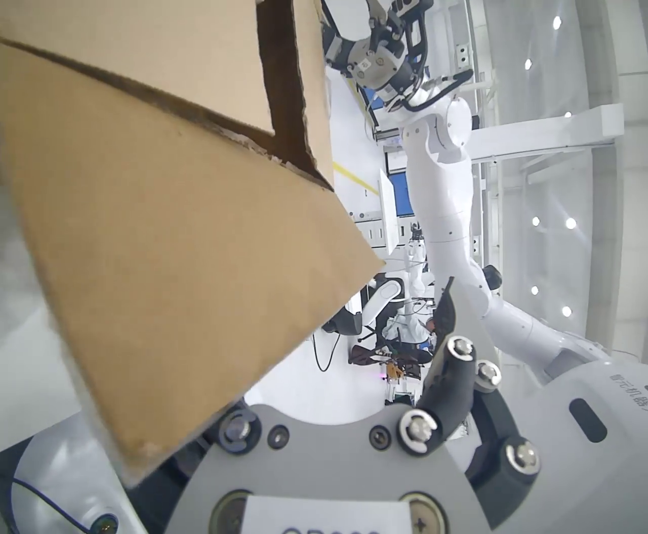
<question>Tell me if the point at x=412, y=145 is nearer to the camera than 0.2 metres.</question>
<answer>No</answer>
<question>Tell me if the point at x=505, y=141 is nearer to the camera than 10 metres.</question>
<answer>Yes</answer>
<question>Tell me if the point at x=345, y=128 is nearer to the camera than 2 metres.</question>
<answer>No</answer>
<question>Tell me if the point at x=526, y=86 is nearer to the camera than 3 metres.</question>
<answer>No</answer>
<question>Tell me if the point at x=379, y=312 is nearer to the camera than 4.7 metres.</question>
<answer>Yes</answer>
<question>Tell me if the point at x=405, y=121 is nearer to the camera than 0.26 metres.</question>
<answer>No</answer>
